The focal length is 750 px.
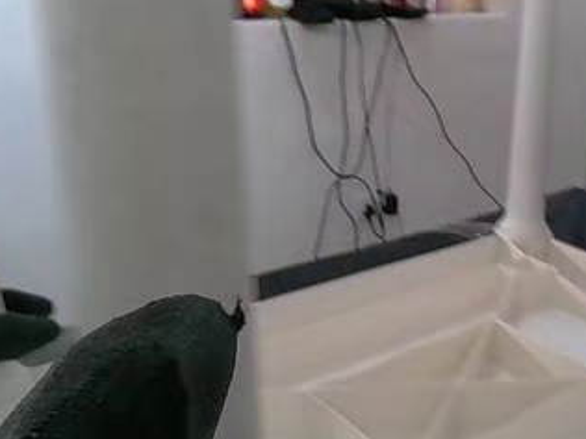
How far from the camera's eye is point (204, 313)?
96 mm

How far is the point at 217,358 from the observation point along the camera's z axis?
9.3 centimetres

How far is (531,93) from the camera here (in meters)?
0.591

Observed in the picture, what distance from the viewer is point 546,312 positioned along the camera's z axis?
1.827 ft

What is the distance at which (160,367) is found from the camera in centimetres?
8.0

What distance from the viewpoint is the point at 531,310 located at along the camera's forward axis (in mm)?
560

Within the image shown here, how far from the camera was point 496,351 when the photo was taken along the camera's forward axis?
1.635 ft

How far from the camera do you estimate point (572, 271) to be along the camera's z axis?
1.965 ft
